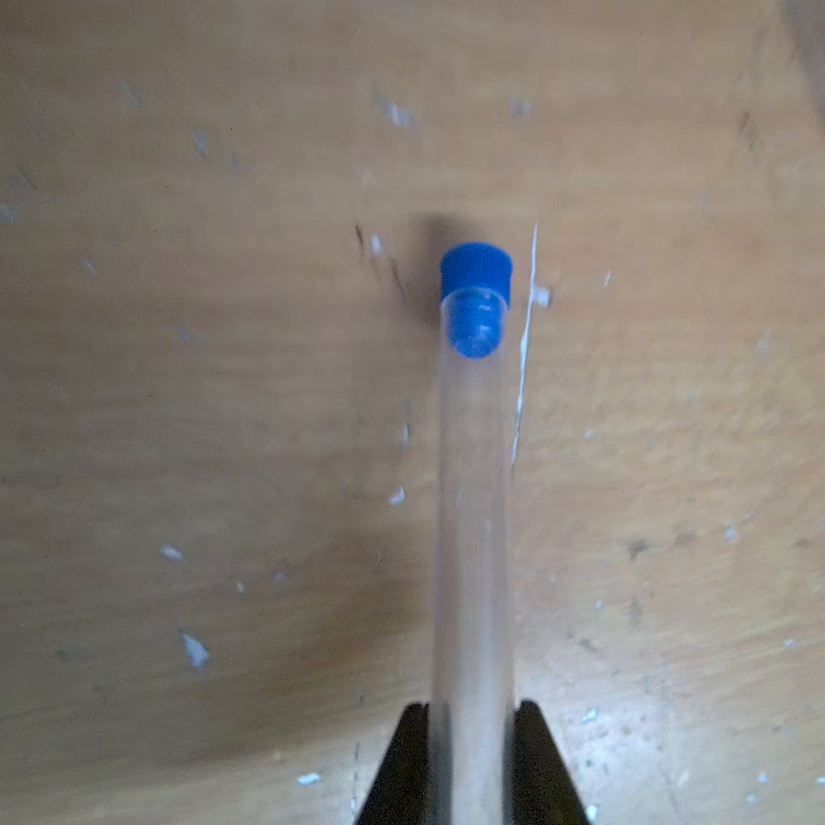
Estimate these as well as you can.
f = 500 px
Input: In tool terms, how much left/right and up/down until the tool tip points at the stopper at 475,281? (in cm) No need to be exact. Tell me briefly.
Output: 0 cm right and 7 cm up should do it.
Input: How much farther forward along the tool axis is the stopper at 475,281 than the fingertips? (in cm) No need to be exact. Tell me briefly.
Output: Approximately 5 cm.
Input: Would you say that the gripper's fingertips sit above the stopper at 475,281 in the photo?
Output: No.
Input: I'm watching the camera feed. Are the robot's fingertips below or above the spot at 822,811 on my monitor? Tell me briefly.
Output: In the shot, the robot's fingertips are above the spot at 822,811.
